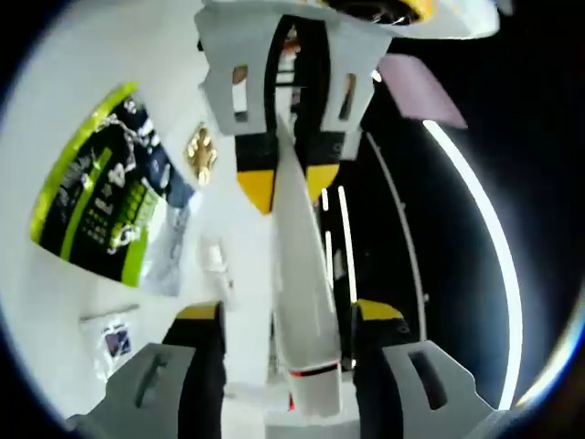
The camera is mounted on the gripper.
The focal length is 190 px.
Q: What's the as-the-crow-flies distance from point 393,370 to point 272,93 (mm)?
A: 124 millimetres
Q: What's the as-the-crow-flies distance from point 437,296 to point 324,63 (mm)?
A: 2860 millimetres
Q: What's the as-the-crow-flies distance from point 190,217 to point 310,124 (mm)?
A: 174 millimetres
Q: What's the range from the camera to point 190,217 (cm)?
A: 20.5 centimetres
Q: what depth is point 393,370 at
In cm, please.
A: 4.3 centimetres
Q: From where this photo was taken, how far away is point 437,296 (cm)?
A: 187.2 centimetres
